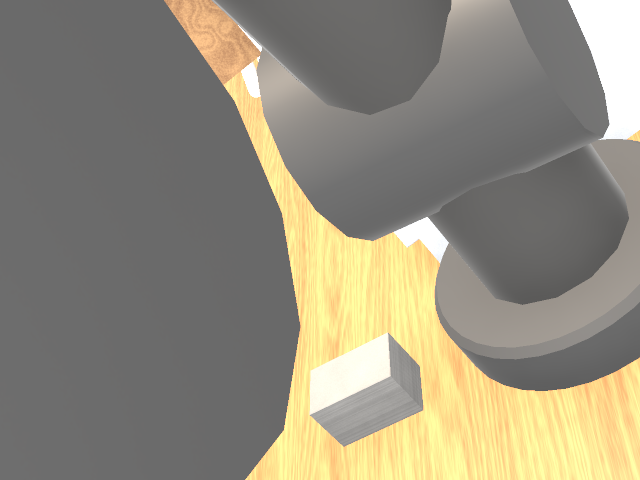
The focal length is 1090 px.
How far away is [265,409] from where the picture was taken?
0.607 ft

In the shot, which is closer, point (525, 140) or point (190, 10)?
point (525, 140)

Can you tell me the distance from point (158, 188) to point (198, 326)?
0.025 m

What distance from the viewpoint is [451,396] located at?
572 mm

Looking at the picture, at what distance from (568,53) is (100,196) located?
341mm

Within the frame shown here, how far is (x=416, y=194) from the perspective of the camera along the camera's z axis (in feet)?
1.554

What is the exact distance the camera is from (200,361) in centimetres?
17.5

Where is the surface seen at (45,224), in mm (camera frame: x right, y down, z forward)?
(-40, -2, 157)

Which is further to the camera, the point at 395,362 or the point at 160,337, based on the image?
the point at 395,362

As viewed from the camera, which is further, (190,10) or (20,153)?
(190,10)

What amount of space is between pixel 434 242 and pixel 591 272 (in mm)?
134

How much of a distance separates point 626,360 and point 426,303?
0.501 feet

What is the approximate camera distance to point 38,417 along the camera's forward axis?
14.2 cm

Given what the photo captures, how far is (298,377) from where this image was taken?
66.3 centimetres

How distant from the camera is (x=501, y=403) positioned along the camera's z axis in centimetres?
54.7

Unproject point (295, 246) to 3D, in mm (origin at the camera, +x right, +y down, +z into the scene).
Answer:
(-17, 5, 766)

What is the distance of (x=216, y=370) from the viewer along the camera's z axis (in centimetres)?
17.8
